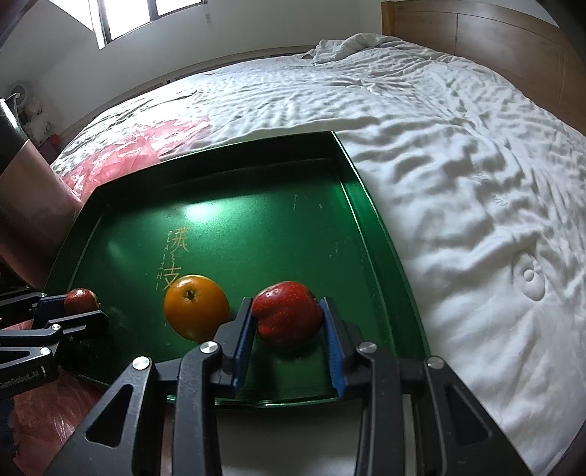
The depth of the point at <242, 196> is 20.8cm.
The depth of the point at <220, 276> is 15.4cm.
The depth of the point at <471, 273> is 12.5cm.
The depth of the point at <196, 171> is 22.9cm.
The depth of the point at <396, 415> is 4.5cm.
